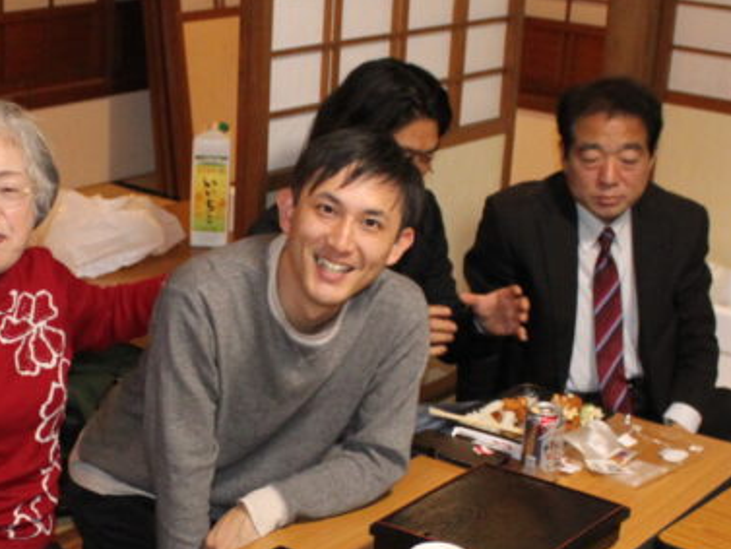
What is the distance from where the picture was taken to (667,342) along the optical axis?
3.95 m

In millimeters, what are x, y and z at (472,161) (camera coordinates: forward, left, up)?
(5038, -326, 348)

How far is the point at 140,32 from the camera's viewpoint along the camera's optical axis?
6.60 m

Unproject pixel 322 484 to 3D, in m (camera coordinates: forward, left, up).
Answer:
(2.85, 0.08, -0.38)

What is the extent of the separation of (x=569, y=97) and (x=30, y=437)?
5.26ft

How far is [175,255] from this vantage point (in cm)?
524

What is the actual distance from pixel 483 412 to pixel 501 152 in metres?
1.89

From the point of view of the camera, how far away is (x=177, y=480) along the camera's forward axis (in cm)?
282

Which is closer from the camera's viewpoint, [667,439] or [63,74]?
[667,439]

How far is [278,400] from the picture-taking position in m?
2.91

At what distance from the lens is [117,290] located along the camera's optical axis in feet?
10.1

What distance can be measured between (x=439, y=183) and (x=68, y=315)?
2064mm

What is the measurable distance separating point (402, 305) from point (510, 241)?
94 cm

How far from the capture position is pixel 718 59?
19.0ft

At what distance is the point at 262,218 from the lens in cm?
349

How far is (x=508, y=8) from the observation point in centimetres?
513

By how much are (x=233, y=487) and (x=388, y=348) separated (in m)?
0.40

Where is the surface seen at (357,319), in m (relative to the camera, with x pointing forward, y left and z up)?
(2.94, 0.02, -0.08)

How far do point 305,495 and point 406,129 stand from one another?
3.33 feet
